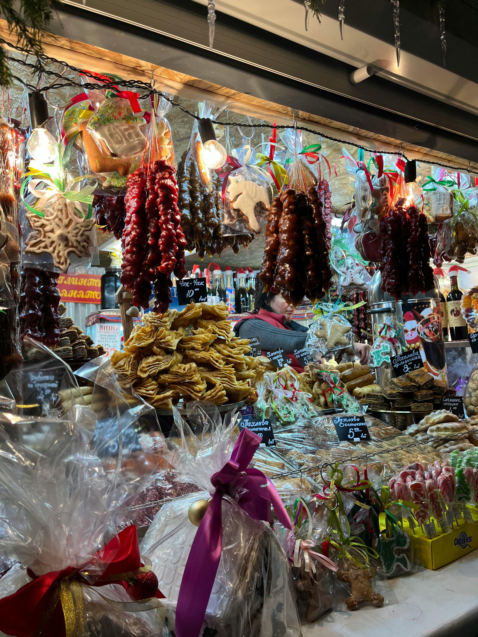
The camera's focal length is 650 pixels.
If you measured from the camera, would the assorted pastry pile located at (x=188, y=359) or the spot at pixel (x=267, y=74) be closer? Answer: the spot at pixel (x=267, y=74)
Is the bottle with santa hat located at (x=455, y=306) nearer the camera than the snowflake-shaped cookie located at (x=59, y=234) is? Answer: nope
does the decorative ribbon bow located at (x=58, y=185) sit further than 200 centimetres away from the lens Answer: nope
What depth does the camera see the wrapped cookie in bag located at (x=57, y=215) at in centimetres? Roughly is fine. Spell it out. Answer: one hundred seventeen centimetres
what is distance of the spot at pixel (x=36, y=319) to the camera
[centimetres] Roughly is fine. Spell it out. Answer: one hundred twenty-six centimetres
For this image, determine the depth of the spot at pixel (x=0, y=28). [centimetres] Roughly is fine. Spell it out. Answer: ninety-seven centimetres
